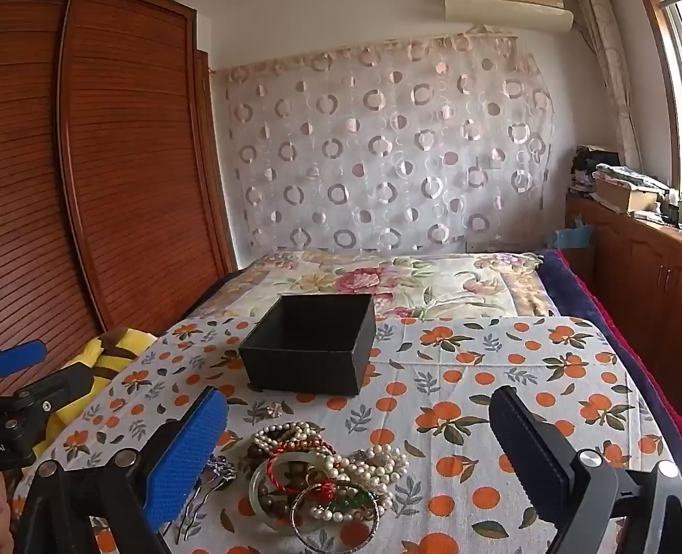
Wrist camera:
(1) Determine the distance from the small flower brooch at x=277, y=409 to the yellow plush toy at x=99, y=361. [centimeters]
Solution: approx. 53.4cm
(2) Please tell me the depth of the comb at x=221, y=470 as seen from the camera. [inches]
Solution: approx. 9.3in
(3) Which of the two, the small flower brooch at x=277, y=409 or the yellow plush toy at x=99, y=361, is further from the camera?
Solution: the yellow plush toy
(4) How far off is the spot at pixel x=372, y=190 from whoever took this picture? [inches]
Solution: approx. 84.2in
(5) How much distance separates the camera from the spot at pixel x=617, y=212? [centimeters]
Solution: approx. 120.1cm
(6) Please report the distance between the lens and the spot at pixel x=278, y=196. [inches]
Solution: approx. 90.3in
